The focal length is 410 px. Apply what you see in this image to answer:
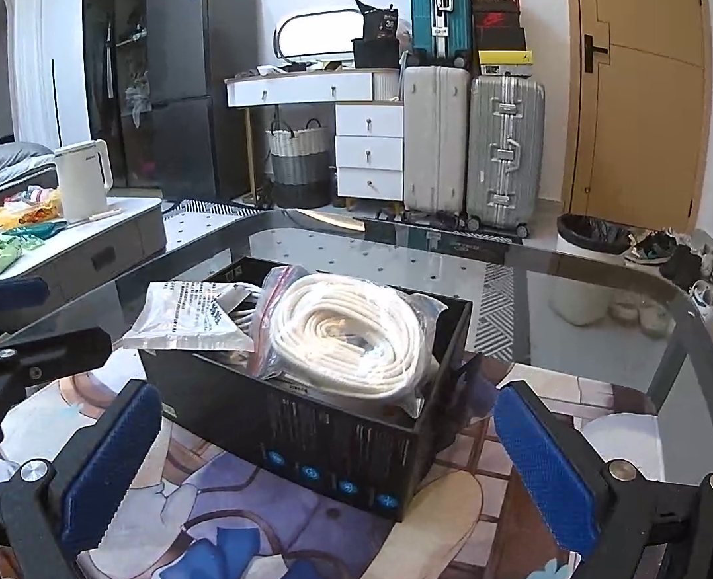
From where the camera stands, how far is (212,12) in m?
1.79

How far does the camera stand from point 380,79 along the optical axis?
1.73 m

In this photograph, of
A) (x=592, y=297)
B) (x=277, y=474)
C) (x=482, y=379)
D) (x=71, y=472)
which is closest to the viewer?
(x=71, y=472)

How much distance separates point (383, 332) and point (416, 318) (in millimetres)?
16

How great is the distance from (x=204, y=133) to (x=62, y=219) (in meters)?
1.30

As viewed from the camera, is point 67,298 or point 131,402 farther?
point 67,298

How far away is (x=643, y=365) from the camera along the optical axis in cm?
31.1

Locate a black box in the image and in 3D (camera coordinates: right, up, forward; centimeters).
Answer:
[309,429], at (-2.1, -6.5, 18.0)

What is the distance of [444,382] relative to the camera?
0.19 m

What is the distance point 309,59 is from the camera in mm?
2089

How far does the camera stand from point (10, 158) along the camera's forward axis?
1.43m

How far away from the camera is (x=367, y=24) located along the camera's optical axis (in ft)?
5.41

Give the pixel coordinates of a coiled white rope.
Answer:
(348, 336)

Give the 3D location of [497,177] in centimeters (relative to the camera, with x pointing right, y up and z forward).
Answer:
(64.1, 49.8, 171.2)

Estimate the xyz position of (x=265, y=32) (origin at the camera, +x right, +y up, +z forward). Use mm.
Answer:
(-553, 1627, 2148)

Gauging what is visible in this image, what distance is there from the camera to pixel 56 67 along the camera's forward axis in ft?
7.30

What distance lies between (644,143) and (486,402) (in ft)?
7.69

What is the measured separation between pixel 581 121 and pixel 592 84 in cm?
22.6

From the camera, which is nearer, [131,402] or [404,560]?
[131,402]
